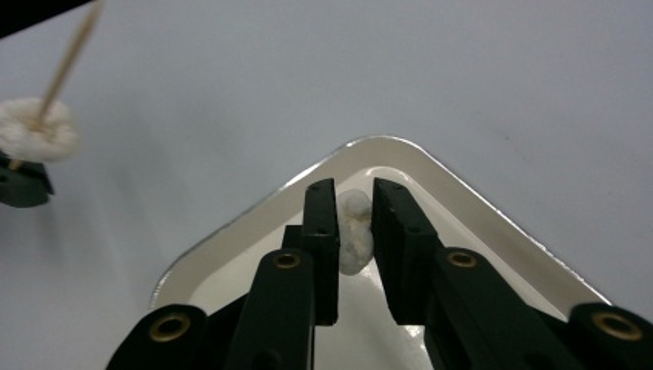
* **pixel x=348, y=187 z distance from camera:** 18.0 centimeters
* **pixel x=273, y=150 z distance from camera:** 20.5 centimeters
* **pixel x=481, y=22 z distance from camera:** 24.4 centimeters
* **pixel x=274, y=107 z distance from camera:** 22.5 centimeters
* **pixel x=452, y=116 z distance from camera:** 20.0 centimeters
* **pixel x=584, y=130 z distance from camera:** 18.1 centimeters
